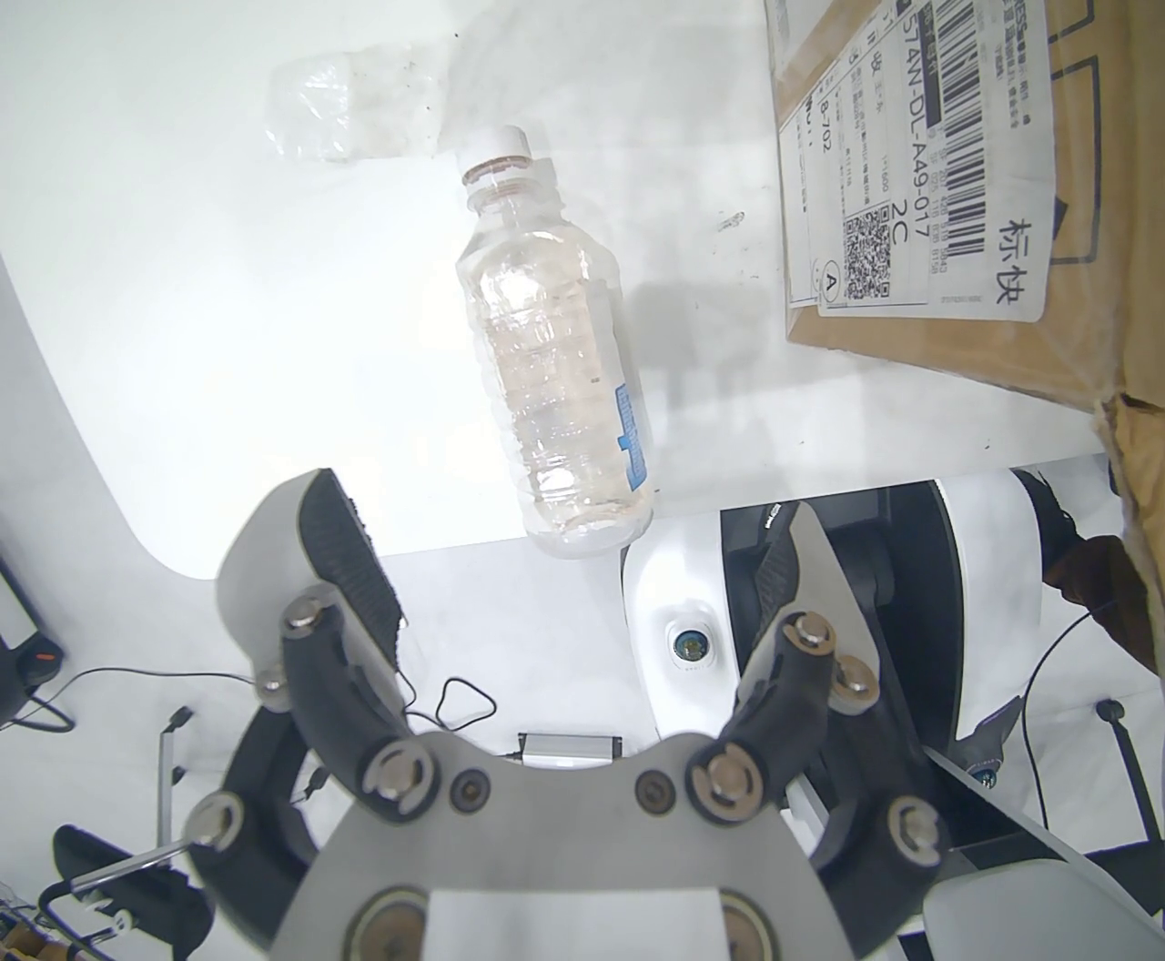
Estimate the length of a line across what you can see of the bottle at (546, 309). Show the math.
Actual size: about 17.8 cm
Opposite edges: (502, 128), (606, 550)
Apparent size = sqrt((606 - 502)^2 + (550 - 128)^2) = 435 px
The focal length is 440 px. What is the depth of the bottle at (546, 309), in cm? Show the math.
Distance from the camera = focal length * actual size / apparent size = 440 * 17.8 / 435 = 18.0 cm
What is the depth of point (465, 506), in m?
0.270
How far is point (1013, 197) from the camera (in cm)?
7.8
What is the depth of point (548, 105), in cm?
18.9
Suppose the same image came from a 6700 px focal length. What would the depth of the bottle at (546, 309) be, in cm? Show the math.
Distance from the camera = focal length * actual size / apparent size = 6700 * 17.8 / 435 = 274.2 cm
